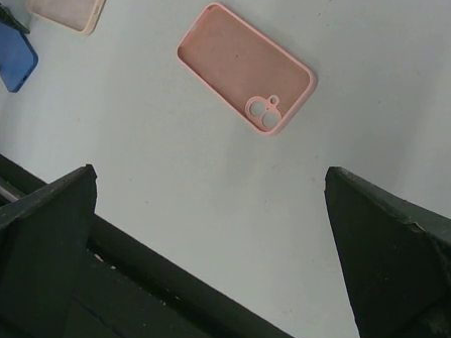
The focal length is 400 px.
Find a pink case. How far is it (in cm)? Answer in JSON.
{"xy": [259, 80], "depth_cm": 38.5}
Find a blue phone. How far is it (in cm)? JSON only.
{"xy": [10, 49], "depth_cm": 59.4}
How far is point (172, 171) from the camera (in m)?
0.43
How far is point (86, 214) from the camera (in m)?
0.14
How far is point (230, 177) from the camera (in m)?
0.39
